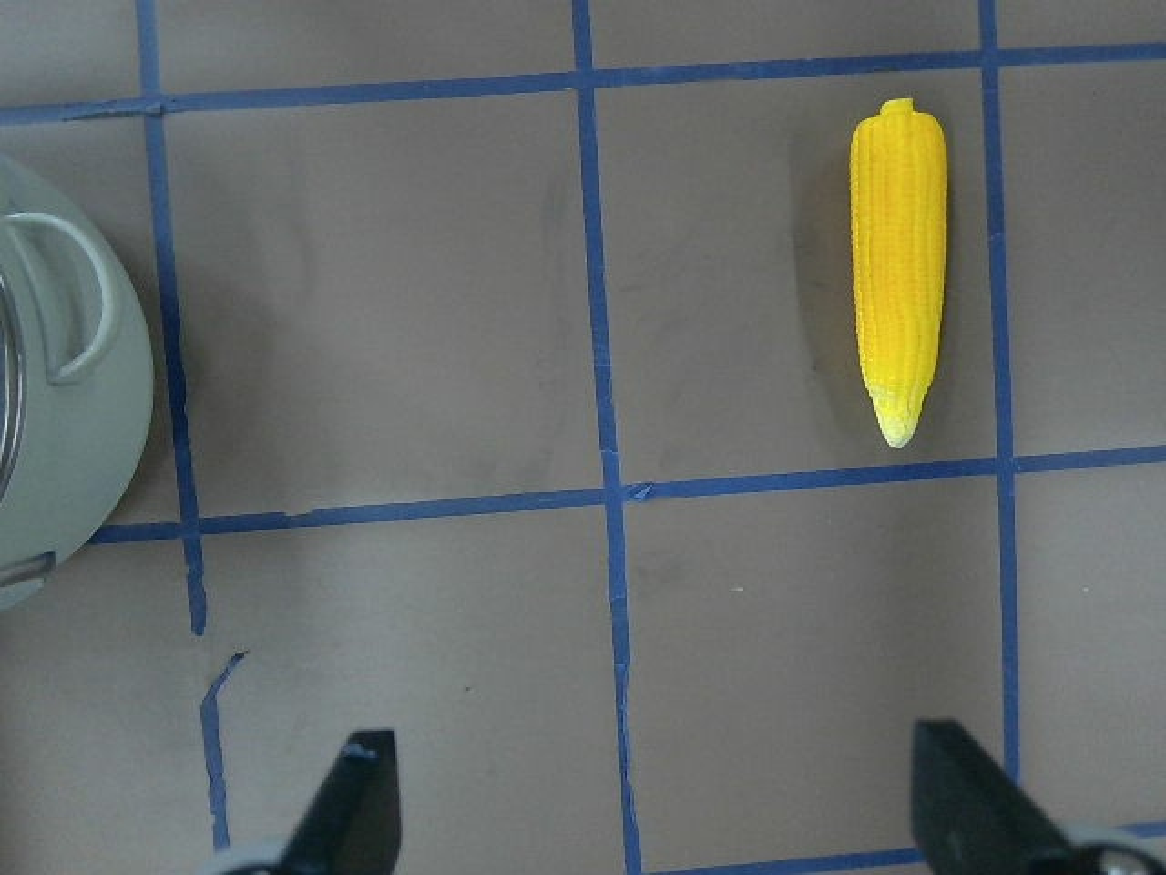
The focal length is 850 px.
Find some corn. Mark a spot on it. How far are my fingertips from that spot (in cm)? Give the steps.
Where the fingertips would meet: pixel (649, 745), depth ≈ 16.0 cm
Corn: pixel (897, 146), depth ≈ 44.4 cm
Forward = object depth − fingertip depth = 44.4 − 16.0 = 28.4 cm
Right of the fingertips ≈ 15.2 cm
Down from the fingertips ≈ -21.2 cm
Total distance = √(forward² + right² + down²) = √(28.4² + 15.2² + (-21.2)²) = 38.6 cm
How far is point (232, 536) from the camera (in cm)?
48.7
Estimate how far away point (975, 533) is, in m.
0.508
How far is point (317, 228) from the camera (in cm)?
47.6
